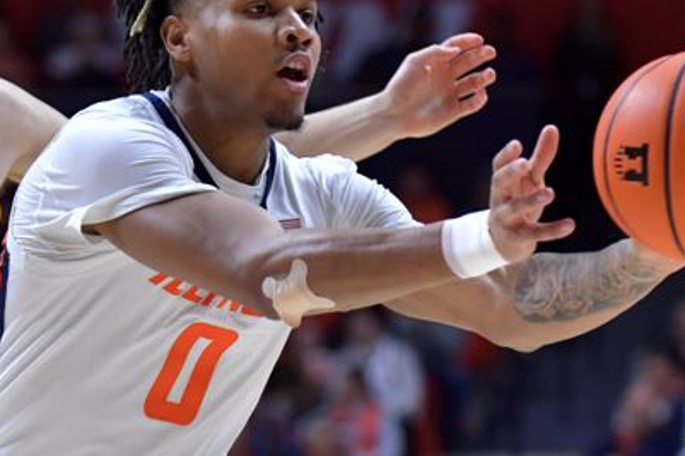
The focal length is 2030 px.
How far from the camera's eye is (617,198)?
3.89m

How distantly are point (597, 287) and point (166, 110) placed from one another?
98 cm

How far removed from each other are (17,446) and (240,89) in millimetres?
904

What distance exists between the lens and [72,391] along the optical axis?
14.0 feet

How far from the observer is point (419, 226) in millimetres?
3855

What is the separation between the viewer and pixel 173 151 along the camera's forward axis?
407 centimetres

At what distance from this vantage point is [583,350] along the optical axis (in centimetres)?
1428

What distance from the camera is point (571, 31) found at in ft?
48.8

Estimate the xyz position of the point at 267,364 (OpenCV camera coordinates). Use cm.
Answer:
(-17, 30, 448)

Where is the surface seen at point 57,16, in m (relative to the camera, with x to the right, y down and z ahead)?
(-2.22, -1.65, 15.84)

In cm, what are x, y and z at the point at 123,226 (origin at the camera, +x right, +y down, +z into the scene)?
(-42, 0, 387)

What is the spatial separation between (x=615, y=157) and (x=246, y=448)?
29.7ft

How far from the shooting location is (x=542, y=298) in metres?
4.13

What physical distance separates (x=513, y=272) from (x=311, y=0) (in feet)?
2.32

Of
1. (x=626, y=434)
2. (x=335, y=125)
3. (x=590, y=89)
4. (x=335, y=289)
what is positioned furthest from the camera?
(x=590, y=89)

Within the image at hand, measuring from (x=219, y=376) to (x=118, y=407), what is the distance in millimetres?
230

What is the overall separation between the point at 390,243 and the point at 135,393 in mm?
905

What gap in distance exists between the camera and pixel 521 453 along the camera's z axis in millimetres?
13611

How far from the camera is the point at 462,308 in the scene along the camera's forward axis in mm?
4308

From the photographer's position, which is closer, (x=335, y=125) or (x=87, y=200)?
(x=87, y=200)

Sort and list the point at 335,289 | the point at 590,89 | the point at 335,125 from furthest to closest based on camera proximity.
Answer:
the point at 590,89, the point at 335,125, the point at 335,289

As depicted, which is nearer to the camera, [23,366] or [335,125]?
[23,366]

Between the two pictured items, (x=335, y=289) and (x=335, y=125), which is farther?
(x=335, y=125)
